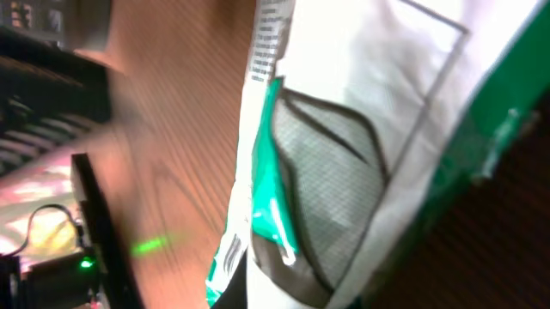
depth to point (465, 15) (centimeters)	7
Euclidean distance point (509, 189) to point (525, 121) (centimeters)	2
point (525, 121)-point (137, 238) closer to camera	point (525, 121)
distance from camera to point (509, 189) (centimeters)	7
depth reading for point (252, 278) (centimeters)	6
which nearer point (69, 27) or point (428, 123)	point (428, 123)
